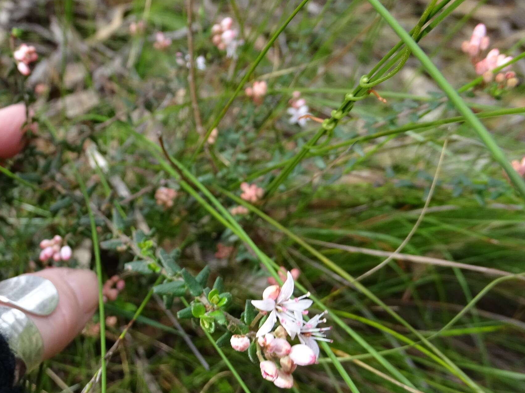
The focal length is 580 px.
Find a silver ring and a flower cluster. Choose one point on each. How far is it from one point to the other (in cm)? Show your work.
Silver ring: at (15, 315), depth ≈ 13.6 cm
Flower cluster: at (277, 340), depth ≈ 10.9 cm
Gap in the image plane ≈ 6.0 cm
Depth gap = 13.6 − 10.9 = 2.7 cm
Distance = √(gap in the image plane² + depth gap²) = √(6.0² + 2.7²) = 6.6 cm
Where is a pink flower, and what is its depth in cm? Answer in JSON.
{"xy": [284, 309], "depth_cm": 11.5}
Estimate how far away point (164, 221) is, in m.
0.187
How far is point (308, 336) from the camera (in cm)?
12.0
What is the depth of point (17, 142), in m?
0.181
